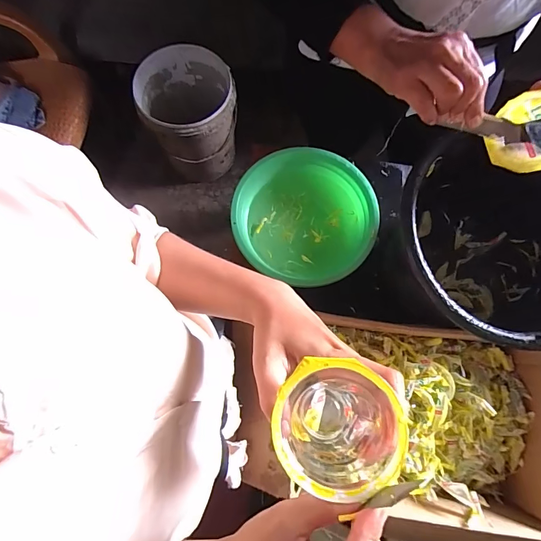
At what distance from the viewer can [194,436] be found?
0.308 m

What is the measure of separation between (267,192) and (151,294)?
0.400 meters

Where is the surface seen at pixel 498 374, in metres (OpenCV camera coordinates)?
(0.331, 0.151, 0.527)

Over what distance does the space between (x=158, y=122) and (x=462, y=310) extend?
98.7cm

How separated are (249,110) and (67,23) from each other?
2.095ft

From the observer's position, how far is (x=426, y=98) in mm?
343

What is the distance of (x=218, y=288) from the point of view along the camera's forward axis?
0.315m

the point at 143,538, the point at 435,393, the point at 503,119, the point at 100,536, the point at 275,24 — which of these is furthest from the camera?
the point at 275,24

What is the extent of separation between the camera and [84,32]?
3.837 feet

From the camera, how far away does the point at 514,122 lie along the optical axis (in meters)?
0.374

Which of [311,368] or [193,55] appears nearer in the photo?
[311,368]

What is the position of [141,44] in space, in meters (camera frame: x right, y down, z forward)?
(-0.429, -0.755, 1.212)

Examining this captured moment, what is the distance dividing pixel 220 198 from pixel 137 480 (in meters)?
1.224

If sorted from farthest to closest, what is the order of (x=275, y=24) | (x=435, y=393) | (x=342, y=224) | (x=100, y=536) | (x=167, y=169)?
(x=167, y=169)
(x=275, y=24)
(x=342, y=224)
(x=435, y=393)
(x=100, y=536)

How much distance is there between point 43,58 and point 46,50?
1.31 inches

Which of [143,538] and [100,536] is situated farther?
[143,538]

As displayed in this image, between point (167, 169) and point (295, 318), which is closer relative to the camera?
point (295, 318)

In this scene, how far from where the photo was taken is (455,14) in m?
0.413

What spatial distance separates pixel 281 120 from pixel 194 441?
133.7 centimetres

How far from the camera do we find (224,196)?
54.25 inches

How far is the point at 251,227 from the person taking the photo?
0.645 metres

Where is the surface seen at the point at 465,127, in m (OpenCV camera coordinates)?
(0.201, -0.148, 0.375)

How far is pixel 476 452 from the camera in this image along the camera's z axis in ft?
1.596
